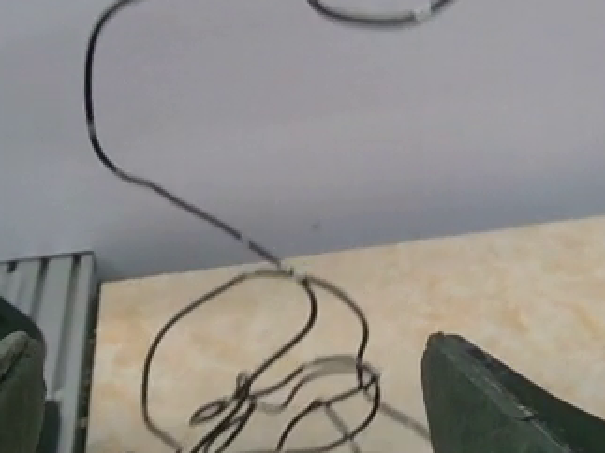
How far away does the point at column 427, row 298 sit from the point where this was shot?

66.2cm

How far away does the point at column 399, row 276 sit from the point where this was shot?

69.3cm

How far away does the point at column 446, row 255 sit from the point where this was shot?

71.6cm

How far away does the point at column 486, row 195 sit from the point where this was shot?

78.6cm

